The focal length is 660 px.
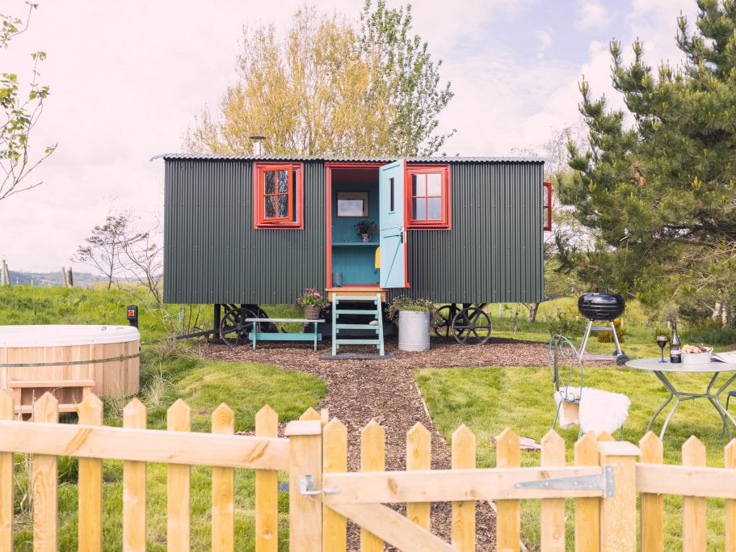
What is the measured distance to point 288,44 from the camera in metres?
17.7

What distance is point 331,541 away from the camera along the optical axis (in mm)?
2090

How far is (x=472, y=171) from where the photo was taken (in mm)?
11226

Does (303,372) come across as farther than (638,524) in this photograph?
Yes

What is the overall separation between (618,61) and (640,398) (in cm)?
855

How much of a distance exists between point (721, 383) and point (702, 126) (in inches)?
194

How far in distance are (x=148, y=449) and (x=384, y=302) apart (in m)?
9.18

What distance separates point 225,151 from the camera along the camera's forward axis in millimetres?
17695

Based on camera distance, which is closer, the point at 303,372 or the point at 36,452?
the point at 36,452

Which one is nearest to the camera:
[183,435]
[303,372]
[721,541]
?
[183,435]

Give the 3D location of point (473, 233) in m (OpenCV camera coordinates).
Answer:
(1.79, -0.72, 11.30)

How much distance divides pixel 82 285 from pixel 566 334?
476 inches

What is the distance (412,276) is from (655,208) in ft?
14.8

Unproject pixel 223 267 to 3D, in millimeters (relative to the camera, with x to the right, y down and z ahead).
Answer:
(-2411, -149, 11098)

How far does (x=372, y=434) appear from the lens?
206 cm

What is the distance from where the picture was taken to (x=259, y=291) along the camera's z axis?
11.1 meters

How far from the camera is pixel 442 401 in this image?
6857 mm

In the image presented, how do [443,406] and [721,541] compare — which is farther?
[443,406]

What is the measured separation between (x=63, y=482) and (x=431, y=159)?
7.82m

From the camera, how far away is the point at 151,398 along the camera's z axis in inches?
274

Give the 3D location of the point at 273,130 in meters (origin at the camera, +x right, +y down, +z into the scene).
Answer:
(-2.46, -3.78, 17.29)

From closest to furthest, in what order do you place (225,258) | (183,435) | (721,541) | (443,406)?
1. (183,435)
2. (721,541)
3. (443,406)
4. (225,258)

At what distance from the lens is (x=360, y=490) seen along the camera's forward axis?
207 cm
